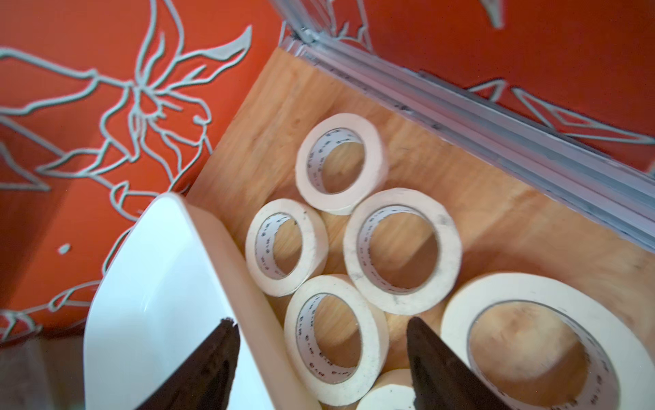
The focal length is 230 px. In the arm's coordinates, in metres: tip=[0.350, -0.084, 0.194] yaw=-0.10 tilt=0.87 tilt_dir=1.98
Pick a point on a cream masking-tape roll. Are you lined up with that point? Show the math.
Cream masking-tape roll: at (337, 385)
Where the gripper would land if it went straight down: (399, 297)
Offset right in the picture ≈ -0.067 m
Offset up in the picture ≈ -0.082 m
Picture right, in the arm's axes = (cos(yaw), sin(yaw)) = (cos(-0.10), sin(-0.10)) = (0.995, -0.100)
Picture up, in the arm's axes = (-sin(yaw), cos(yaw)) = (0.100, 0.995)
Move = offset right · picture right + offset up · picture up = -0.067 · (0.995, -0.100) + (-0.082) · (0.100, 0.995) = (-0.075, -0.075) m
Goal = tip + move = (0.350, -0.084) + (-0.075, -0.075) = (0.275, -0.159) m
Distance to move = √((-0.075)² + (-0.075)²) = 0.106 m
Lined up (within 0.02 m)? 0.106 ≥ 0.02, so no
